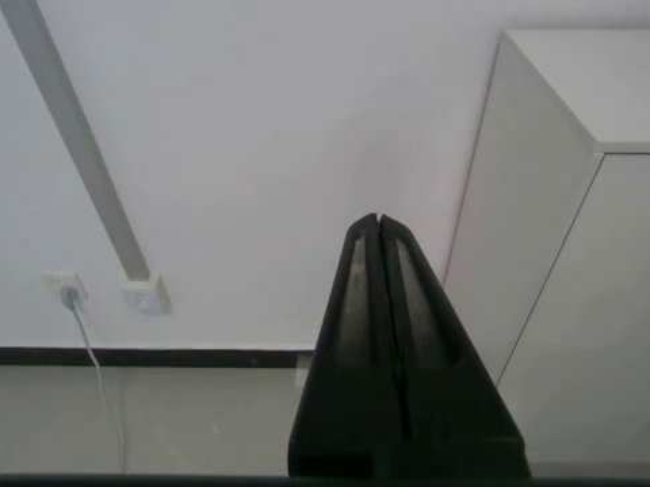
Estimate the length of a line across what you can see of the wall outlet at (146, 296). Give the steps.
Physical size ~ 7.1 cm
Edge pixels: (127, 301), (166, 292)
Size in the image = sqrt((166 - 127)**2 + (301 - 292)**2) = 40 px
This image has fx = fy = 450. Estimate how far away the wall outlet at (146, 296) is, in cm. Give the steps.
Distance = focal length * physical size / size in the image = 450 * 7.1 / 40 = 79.9 cm
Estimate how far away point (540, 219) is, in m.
0.406
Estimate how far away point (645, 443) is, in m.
0.754
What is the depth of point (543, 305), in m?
0.418
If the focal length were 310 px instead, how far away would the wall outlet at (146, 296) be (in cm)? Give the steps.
Distance = focal length * physical size / size in the image = 310 * 7.1 / 40 = 55.0 cm
